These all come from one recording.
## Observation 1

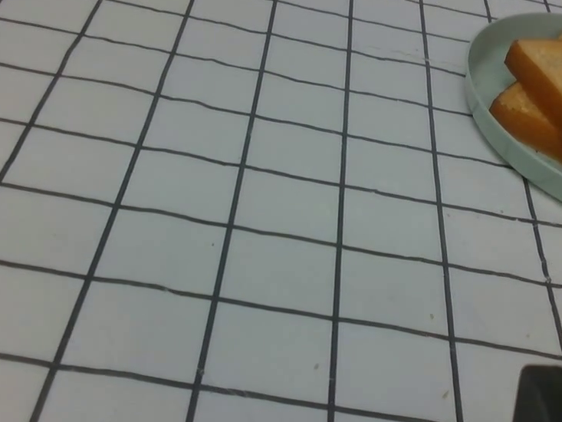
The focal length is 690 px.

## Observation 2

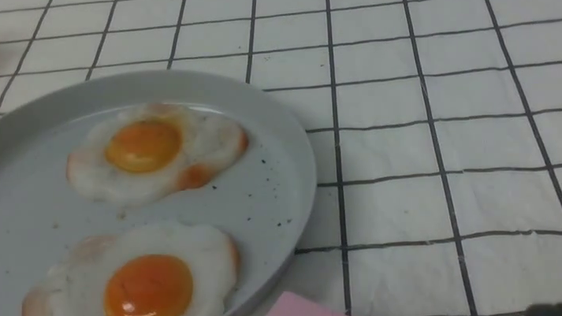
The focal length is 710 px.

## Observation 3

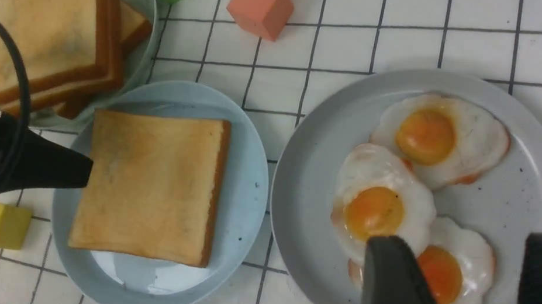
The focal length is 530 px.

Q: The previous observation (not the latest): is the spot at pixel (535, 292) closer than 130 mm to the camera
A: No.
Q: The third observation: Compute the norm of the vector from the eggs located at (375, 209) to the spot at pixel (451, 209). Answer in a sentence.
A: The distance separating the eggs located at (375, 209) and the spot at pixel (451, 209) is roughly 51 mm.
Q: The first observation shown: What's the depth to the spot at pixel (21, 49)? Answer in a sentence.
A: The depth at the spot at pixel (21, 49) is 350 mm.
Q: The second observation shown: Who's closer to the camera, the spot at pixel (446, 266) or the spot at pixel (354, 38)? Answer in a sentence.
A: When the spot at pixel (446, 266) and the spot at pixel (354, 38) are compared by distance to the camera, the closer is the spot at pixel (446, 266).
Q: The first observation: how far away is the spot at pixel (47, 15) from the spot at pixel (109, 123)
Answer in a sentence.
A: The Euclidean distance from the spot at pixel (109, 123) to the spot at pixel (47, 15) measures 95 mm.
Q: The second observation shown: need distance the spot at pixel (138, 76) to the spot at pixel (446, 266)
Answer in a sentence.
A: A string stretched from the spot at pixel (138, 76) to the spot at pixel (446, 266) would measure 197 mm.
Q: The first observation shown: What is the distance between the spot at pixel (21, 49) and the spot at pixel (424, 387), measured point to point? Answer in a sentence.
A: In the real scene, the spot at pixel (21, 49) and the spot at pixel (424, 387) are separated by 252 mm, point to point.
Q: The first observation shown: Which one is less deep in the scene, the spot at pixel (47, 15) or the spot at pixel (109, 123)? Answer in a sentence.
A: Comparing how far the spot at pixel (47, 15) and the spot at pixel (109, 123) are from the camera, the nearer is the spot at pixel (109, 123).
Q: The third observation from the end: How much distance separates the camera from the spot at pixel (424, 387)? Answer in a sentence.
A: In camera coordinates, the spot at pixel (424, 387) has a depth of 245 mm.
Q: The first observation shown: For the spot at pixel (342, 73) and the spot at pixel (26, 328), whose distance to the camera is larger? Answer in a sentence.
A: As for the spot at pixel (342, 73) and the spot at pixel (26, 328), the farther away is the spot at pixel (342, 73).
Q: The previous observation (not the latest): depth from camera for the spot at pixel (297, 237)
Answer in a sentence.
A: The depth of the spot at pixel (297, 237) is 297 mm.
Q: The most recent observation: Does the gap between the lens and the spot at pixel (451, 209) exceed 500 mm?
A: No.
